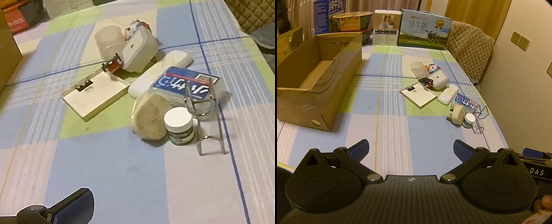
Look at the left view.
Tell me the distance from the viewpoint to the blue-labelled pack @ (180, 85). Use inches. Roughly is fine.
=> The camera sees the blue-labelled pack @ (180, 85) at a depth of 13 in.
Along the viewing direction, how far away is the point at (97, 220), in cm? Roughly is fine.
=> Relative to the camera, the point at (97, 220) sits at a depth of 27 cm.
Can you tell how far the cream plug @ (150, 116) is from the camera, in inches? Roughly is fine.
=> The estimated depth of the cream plug @ (150, 116) from the camera is 12 in.
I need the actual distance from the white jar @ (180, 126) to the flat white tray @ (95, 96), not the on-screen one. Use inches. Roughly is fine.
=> In the real scene, the white jar @ (180, 126) and the flat white tray @ (95, 96) are separated by 7 in, point to point.
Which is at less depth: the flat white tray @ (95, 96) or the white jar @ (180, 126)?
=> The nearer to the camera, of the flat white tray @ (95, 96) and the white jar @ (180, 126), is the white jar.
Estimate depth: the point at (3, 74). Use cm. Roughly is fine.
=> In this image, the depth of the point at (3, 74) is roughly 53 cm.
